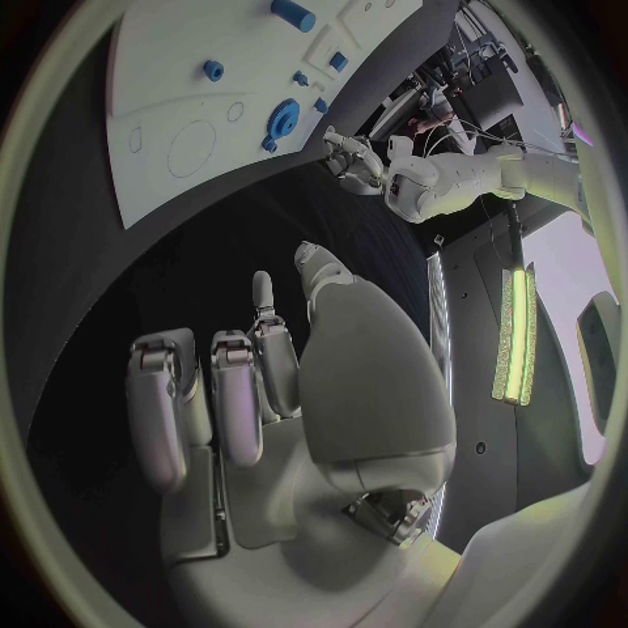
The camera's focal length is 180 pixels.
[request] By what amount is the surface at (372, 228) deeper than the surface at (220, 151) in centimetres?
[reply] roughly 106.7 cm
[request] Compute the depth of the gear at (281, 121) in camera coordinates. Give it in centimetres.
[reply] roughly 20.9 cm
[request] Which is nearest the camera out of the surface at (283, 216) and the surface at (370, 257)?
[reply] the surface at (283, 216)
